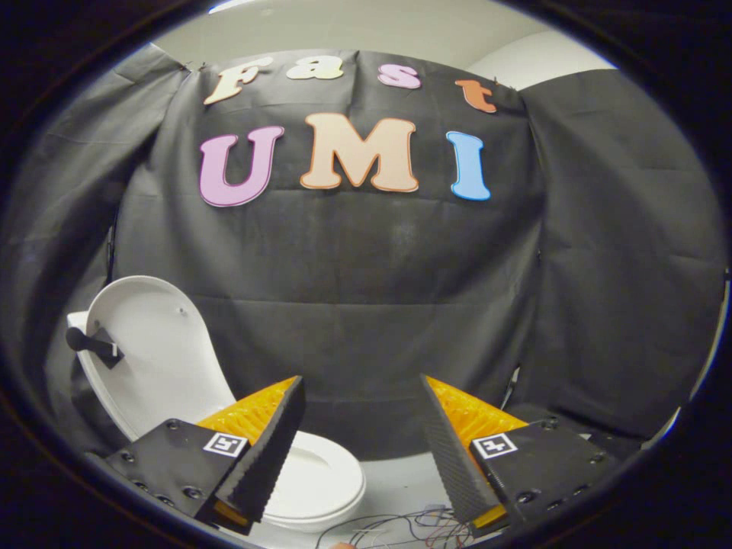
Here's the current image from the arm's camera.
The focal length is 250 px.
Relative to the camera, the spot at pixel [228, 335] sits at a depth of 67.6 cm.
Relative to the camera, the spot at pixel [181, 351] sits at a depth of 42.3 cm.
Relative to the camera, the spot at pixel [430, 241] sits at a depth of 71.9 cm.
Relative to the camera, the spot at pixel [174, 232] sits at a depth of 62.3 cm.
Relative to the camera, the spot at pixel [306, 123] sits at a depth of 63.1 cm.
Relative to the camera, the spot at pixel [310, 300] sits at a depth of 70.0 cm.
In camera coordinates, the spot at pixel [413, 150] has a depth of 68.1 cm.
